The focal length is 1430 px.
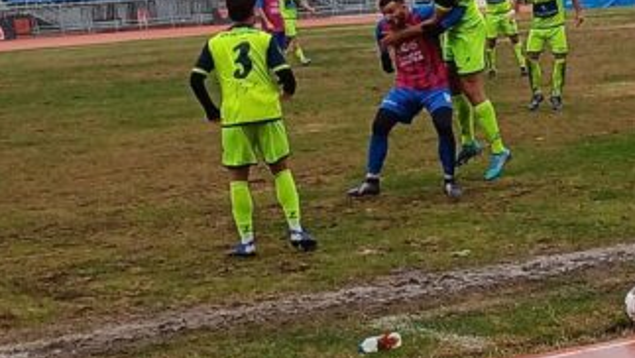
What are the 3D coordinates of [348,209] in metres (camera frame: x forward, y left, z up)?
(12.10, -0.27, -0.26)

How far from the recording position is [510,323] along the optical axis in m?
8.02

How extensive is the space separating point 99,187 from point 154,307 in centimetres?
540

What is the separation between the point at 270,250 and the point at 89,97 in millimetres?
14420

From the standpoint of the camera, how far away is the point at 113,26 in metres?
52.3

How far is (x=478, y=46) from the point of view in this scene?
12638 mm

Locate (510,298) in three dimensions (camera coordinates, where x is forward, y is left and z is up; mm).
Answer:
(8703, -1176, -730)

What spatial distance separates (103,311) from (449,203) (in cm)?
384

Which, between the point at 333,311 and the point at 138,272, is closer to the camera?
the point at 333,311

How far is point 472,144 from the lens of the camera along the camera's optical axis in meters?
13.2

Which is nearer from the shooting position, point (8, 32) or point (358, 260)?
point (358, 260)

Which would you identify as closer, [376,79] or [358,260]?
[358,260]

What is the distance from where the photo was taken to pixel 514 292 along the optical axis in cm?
885

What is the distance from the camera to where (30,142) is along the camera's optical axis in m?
18.6

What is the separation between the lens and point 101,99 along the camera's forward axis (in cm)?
2397

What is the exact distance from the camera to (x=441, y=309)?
337 inches

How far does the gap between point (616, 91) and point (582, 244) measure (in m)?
10.5

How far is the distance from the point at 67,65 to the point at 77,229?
21.8 m

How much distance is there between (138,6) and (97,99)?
29.6 meters

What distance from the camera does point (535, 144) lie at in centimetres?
1517

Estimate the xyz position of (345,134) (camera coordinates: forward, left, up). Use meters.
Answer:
(17.23, -0.33, 0.53)

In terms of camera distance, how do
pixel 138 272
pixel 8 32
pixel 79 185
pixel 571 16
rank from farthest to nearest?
pixel 8 32, pixel 571 16, pixel 79 185, pixel 138 272

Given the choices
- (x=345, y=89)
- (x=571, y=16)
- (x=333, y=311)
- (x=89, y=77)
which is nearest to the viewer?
(x=333, y=311)
